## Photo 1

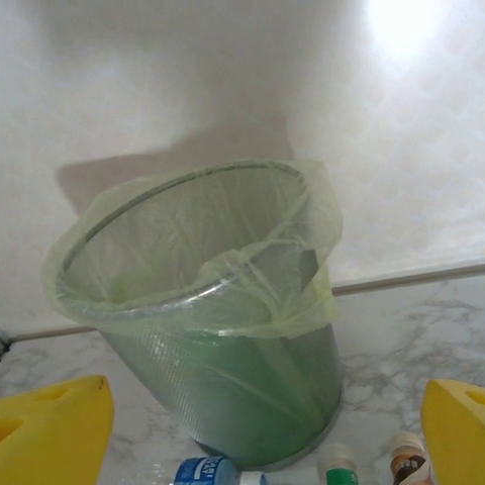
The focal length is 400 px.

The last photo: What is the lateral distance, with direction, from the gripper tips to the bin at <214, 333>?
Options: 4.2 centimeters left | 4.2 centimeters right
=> 4.2 centimeters left
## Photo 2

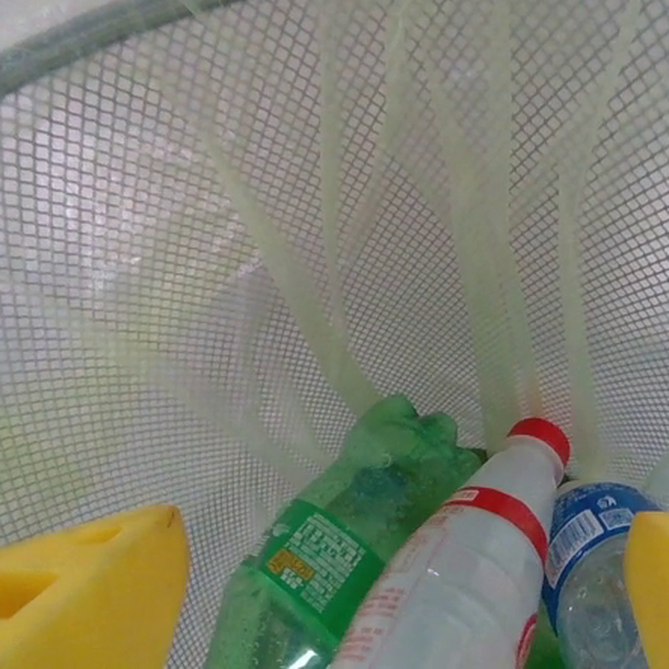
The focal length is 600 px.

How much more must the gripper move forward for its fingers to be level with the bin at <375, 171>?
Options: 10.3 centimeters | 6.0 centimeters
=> 10.3 centimeters
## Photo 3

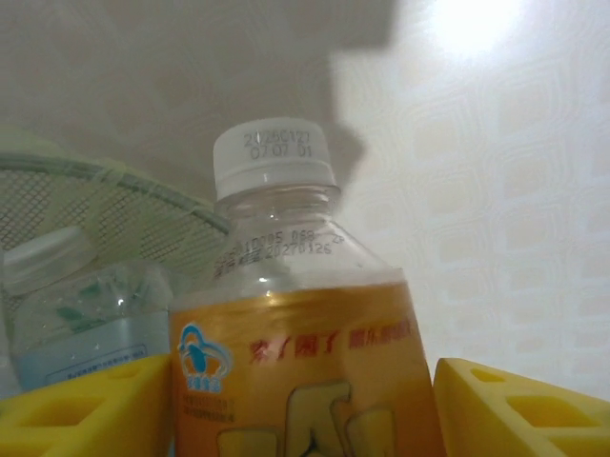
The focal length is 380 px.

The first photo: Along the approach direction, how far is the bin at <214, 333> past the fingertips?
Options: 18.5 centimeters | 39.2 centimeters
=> 18.5 centimeters
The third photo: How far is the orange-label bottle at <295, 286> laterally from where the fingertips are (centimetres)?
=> 0.2 centimeters left
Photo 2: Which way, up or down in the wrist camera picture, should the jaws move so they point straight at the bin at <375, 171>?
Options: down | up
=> up
